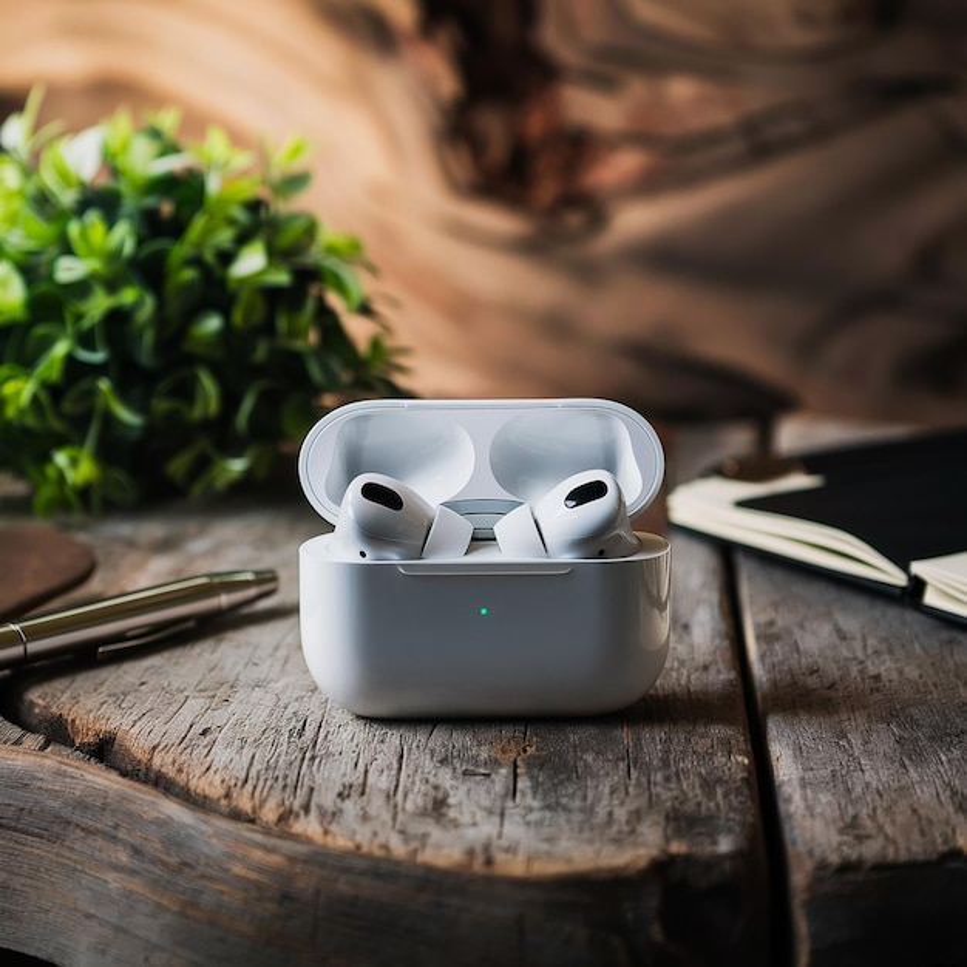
Operator: what depth is the pen clip seen at (145, 637) at
Roughly is fine.
Robot: 0.36 metres
Operator: What's the range from the camera to pixel (226, 648)? Roughly is fine.
Robot: 0.36 metres
Operator: Quick one: depth of the white charging case seen at (484, 590)? Roughly is fine.
Robot: 0.30 metres
